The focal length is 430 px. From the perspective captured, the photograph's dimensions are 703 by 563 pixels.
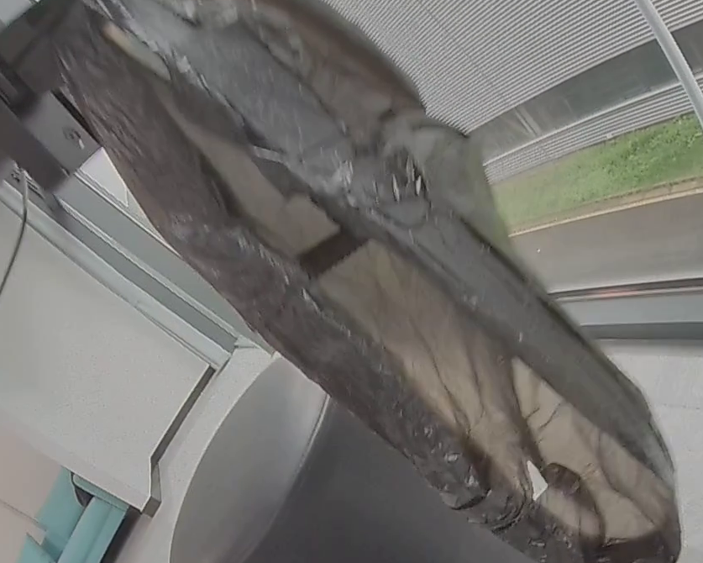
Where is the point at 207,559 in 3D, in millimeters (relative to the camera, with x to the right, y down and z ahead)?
(-148, 255, 352)

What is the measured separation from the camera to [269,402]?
0.468 m

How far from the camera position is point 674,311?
55.8cm

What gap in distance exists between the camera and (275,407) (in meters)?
0.447

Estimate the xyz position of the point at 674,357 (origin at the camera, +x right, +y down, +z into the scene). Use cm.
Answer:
(49.3, 9.6, 54.7)

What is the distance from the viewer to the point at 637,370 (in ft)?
1.943

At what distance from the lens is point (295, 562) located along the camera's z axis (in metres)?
0.317

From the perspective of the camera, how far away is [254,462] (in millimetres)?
399

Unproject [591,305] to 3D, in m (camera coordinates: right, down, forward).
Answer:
(0.435, 0.029, 0.717)

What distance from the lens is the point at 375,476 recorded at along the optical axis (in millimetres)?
356

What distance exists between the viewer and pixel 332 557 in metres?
0.322

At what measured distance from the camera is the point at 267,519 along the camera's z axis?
319 millimetres
